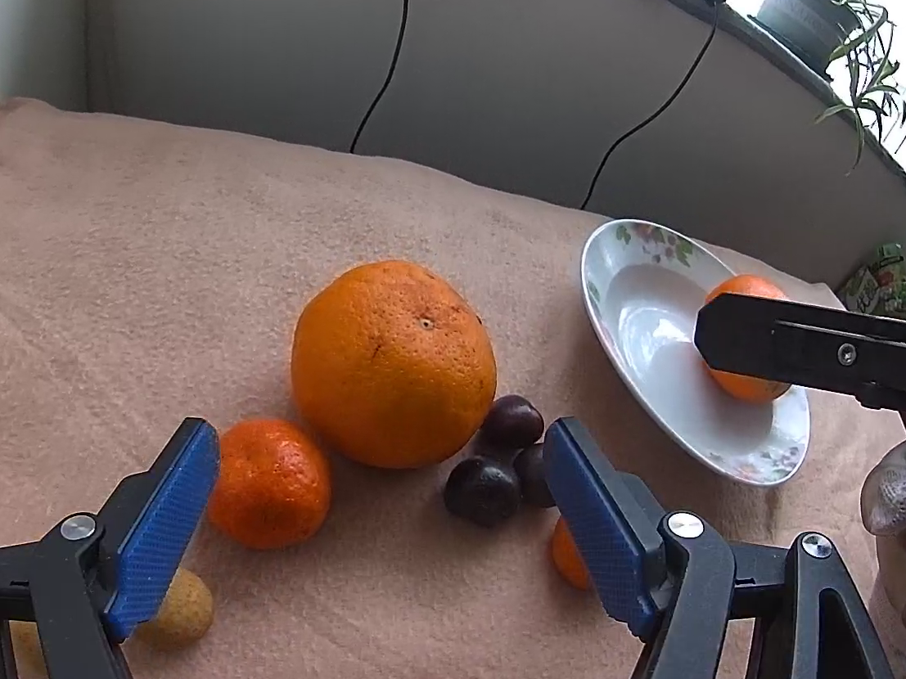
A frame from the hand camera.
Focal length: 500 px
breadth of the orange fruit located at <393, 364> (metres) ... 0.07
the peach cloth distance from lens (metres) ... 0.19
